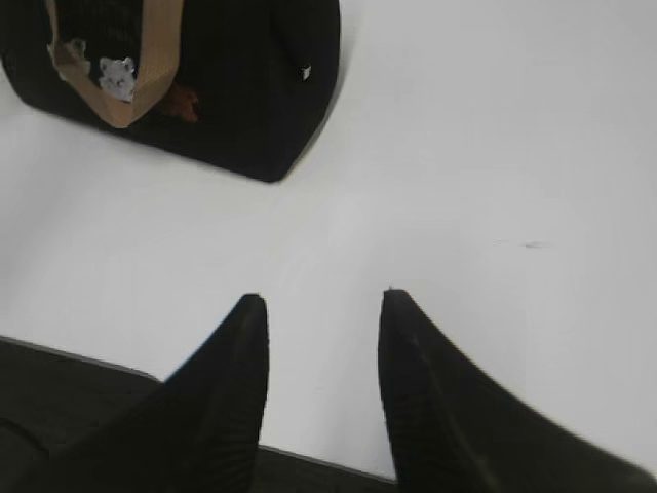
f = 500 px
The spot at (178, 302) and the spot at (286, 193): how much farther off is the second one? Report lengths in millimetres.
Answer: About 59 mm
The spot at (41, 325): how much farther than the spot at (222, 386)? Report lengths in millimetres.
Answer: About 290 mm
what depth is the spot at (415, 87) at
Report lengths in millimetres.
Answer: About 515 mm
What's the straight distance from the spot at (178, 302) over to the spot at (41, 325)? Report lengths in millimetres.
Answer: About 97 mm
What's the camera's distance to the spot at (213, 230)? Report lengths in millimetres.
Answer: About 415 mm
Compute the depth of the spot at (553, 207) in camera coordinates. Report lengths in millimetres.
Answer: About 427 mm
